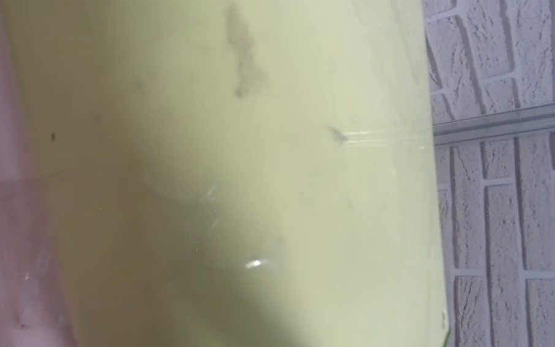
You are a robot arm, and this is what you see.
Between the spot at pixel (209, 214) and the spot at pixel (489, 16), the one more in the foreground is the spot at pixel (209, 214).
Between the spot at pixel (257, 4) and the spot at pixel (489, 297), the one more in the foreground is the spot at pixel (257, 4).
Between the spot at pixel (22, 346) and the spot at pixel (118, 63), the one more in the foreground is the spot at pixel (118, 63).
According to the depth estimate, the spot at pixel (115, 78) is 7.3 centimeters from the camera.
